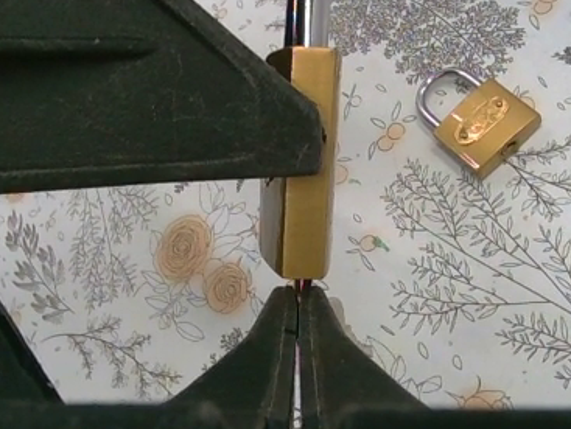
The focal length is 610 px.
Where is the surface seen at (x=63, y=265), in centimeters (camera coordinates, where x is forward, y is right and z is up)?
(39.4, -14.2, -3.2)

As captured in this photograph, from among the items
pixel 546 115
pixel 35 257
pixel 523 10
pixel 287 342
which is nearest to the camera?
pixel 287 342

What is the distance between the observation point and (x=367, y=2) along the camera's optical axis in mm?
339

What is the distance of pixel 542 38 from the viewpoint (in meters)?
0.278

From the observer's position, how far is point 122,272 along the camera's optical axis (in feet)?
1.193

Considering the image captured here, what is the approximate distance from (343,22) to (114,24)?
25.8cm

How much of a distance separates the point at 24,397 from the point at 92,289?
0.079m

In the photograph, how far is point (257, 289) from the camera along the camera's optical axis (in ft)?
1.019

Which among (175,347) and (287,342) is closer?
(287,342)

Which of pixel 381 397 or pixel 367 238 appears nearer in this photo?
pixel 381 397

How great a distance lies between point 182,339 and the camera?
0.325 meters

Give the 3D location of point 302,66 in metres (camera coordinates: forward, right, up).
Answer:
(0.113, 0.003, 0.027)

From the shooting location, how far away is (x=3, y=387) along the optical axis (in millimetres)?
387

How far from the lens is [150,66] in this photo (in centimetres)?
10.7

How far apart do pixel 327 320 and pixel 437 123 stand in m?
0.188

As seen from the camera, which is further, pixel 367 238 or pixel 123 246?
pixel 123 246

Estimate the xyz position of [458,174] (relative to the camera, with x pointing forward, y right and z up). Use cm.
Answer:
(27.7, 7.9, 1.8)

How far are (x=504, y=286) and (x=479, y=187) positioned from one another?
0.047 metres

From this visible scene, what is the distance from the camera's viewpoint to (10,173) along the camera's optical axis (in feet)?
0.334

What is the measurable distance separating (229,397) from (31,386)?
0.337 m

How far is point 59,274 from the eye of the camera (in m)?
0.392

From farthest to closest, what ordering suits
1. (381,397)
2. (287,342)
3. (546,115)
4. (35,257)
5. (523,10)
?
(35,257), (523,10), (546,115), (287,342), (381,397)
